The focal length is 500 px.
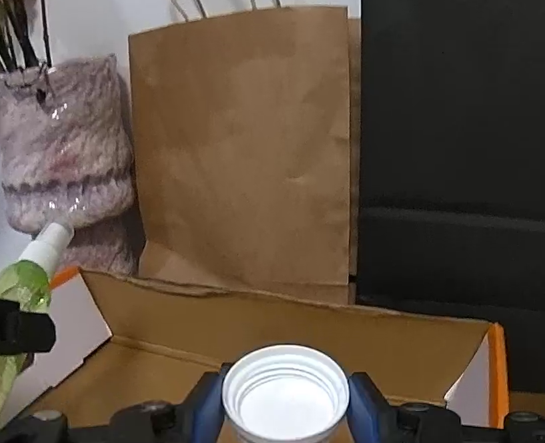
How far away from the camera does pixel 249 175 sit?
39.5 centimetres

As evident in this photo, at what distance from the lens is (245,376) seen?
144 mm

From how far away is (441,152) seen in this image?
0.30m

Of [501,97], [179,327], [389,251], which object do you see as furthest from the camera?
[179,327]

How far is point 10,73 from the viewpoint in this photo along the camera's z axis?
37.1cm

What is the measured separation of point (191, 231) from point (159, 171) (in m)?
0.06

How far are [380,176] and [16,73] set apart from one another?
30.9 cm

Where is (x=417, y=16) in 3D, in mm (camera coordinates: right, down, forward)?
(90, -131, 285)

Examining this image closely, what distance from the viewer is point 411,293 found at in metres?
0.33

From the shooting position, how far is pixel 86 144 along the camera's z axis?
410 mm

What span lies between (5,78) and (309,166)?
269mm

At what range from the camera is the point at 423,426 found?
86mm

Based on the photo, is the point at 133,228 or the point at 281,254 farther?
the point at 133,228

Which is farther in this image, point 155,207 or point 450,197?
point 155,207

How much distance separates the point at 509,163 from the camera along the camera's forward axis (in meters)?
0.29

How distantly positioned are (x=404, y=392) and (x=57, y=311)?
27.4 cm

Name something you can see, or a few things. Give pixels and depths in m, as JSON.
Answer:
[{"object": "cardboard box", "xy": [299, 326], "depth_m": 0.337}, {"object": "black paper bag", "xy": [539, 146], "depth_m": 0.279}, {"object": "white screw lid", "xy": [285, 403], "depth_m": 0.138}]

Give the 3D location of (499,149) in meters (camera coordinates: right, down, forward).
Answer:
(0.143, -0.048, 0.290)
